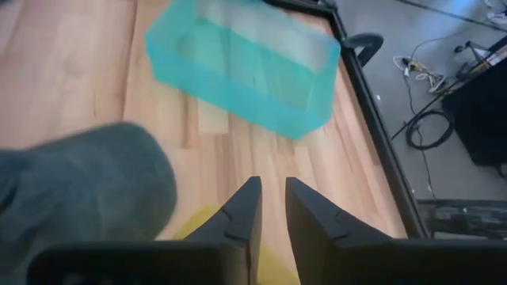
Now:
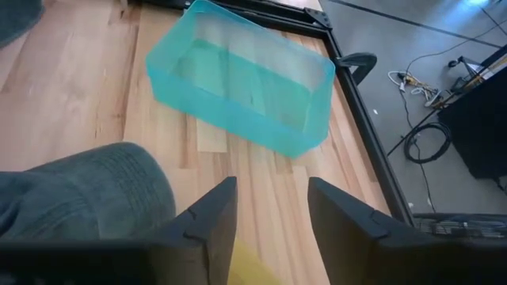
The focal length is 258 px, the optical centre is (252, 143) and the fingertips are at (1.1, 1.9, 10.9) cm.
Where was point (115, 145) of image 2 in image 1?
[116, 126]
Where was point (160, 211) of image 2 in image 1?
[160, 189]
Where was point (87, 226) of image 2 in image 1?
[88, 207]
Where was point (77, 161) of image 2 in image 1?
[79, 143]
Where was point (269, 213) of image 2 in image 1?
[271, 195]
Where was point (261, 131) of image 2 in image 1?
[263, 112]
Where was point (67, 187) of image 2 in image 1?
[69, 168]
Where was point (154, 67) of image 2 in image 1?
[154, 46]
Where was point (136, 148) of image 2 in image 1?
[138, 129]
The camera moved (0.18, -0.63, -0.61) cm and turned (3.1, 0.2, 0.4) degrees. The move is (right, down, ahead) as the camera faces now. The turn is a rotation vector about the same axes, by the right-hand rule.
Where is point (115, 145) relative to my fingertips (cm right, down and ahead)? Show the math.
Same point in image 1: (116, 126)
Lens distortion: small
Corrected for the turn = (116, 126) rotated by (-3.1, -0.2, -0.4) degrees = (115, 141)
Parallax in y = 141 - 145 = -4 px, too small to triangulate
Estimated depth ~ 28.2 cm
Right of the camera = (x - centre x) * depth / focal length = (115 - 252) * 28.2 / 258 = -15.0 cm
Down from the camera = (y - centre y) * depth / focal length = (145 - 143) * 28.2 / 258 = 0.2 cm
Offset = (right, down, depth) - fingertips = (-15.0, 0.2, 28.2) - (1.1, 1.9, 10.9) = (-16.1, -1.7, 17.3) cm
Would the fingertips close on that exact spot? no
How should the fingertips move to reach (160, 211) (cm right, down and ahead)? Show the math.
Same point in image 1: (160, 189)
Lens distortion: small
Corrected for the turn = (160, 189) rotated by (-3.1, -0.2, -0.4) degrees = (158, 204)
Parallax in y = 204 - 211 = -7 px, too small to triangulate
Estimated depth ~ 26.2 cm
Right of the camera = (x - centre x) * depth / focal length = (160 - 252) * 26.2 / 258 = -9.3 cm
Down from the camera = (y - centre y) * depth / focal length = (211 - 143) * 26.2 / 258 = 6.9 cm
Offset = (right, down, depth) - fingertips = (-9.3, 6.9, 26.2) - (1.1, 1.9, 10.9) = (-10.4, 5.0, 15.3) cm
Would the fingertips close on that exact spot? no
